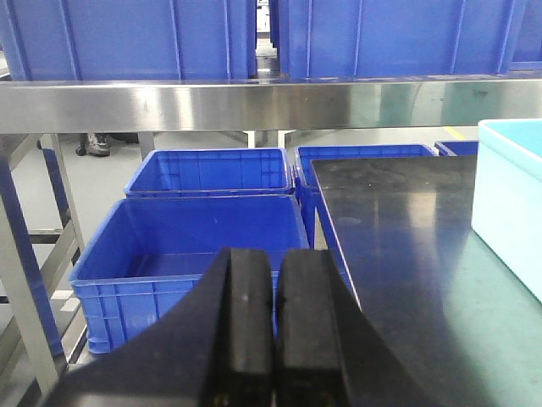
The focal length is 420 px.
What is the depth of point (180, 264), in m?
1.047
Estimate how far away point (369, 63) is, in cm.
60.7
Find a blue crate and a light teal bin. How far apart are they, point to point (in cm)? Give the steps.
Blue crate: at (240, 171), depth ~ 125.0 cm
Light teal bin: at (506, 209), depth ~ 34.3 cm
Gap in the image plane ~ 27.0 cm
Depth gap = 125.0 - 34.3 = 90.7 cm
Total distance = sqrt(gap in the image plane**2 + depth gap**2) = sqrt(27.0**2 + 90.7**2) = 94.6 cm
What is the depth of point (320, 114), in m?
0.551
